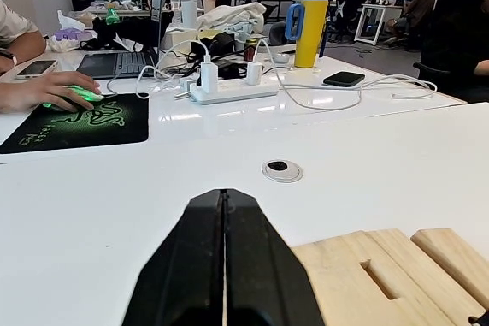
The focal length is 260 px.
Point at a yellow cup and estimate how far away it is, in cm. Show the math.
Position in the image: (313, 6)
Edge pixels: (286, 25), (321, 33)
Apparent span = √((321 - 286)² + (33 - 25)²) = 36 px
Actual span ≈ 11.7 cm
Depth = focal length · actual span / apparent span = 260 · 11.7 / 36 = 84.5 cm
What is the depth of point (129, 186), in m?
0.352
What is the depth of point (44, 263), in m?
0.249
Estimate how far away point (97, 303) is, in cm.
21.7
